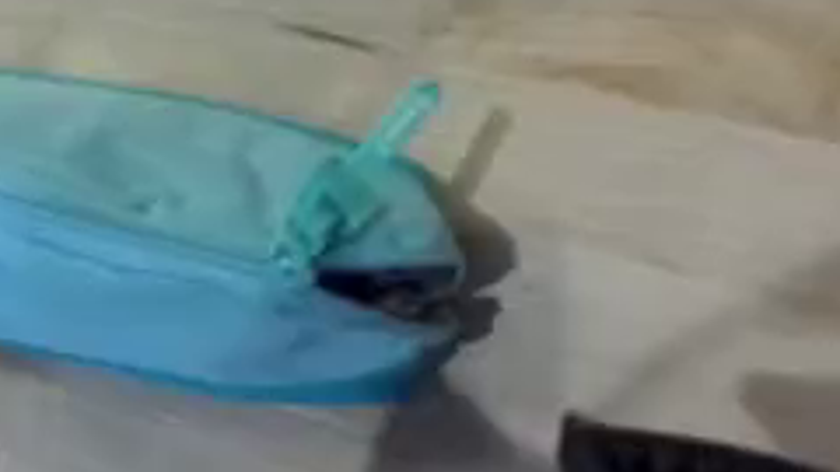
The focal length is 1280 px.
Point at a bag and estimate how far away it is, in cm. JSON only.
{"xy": [166, 236], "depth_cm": 33.2}
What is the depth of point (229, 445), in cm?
41.8
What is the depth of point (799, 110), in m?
0.362
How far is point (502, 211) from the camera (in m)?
0.389
